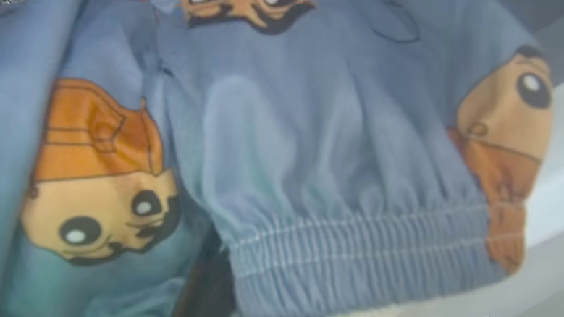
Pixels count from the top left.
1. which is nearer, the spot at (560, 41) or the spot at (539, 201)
The spot at (560, 41)
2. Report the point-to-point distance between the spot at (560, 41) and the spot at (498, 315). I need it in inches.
About 12.0 in
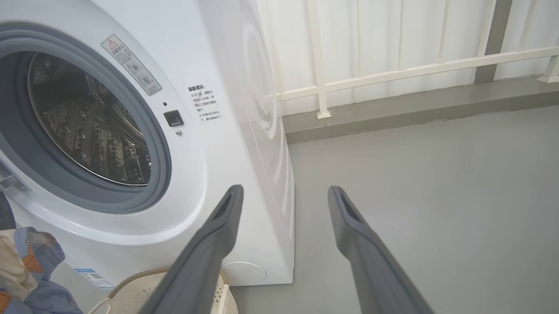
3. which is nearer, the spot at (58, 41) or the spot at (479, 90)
The spot at (58, 41)
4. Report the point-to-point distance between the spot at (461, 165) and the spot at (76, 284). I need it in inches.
About 52.8 in
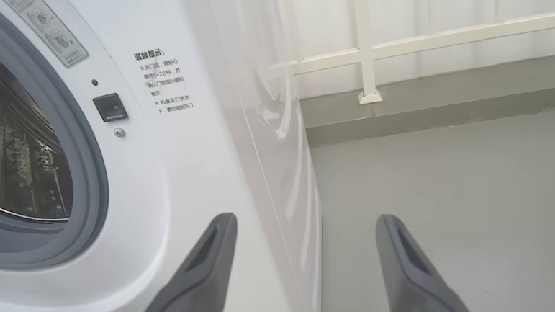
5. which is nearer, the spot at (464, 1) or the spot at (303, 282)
The spot at (303, 282)
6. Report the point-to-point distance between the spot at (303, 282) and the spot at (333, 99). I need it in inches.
About 34.7 in
